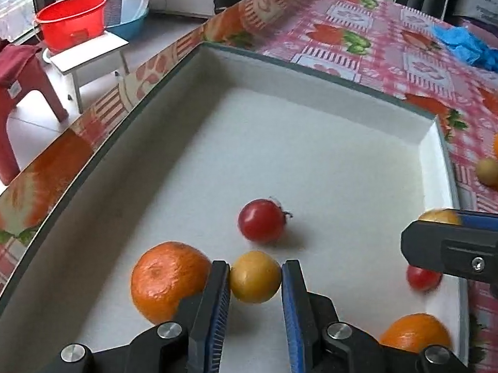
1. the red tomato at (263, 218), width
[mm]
About 24 mm
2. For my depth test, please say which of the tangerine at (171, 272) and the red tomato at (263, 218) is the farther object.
The red tomato
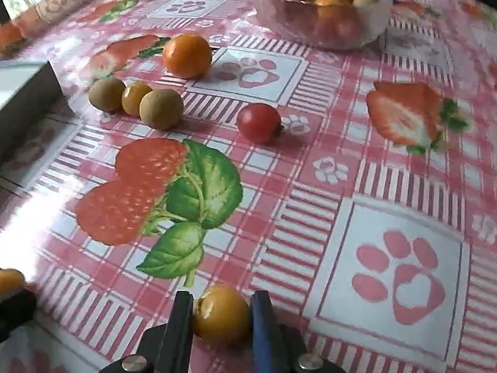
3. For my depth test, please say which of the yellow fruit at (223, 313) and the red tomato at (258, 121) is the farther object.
The red tomato
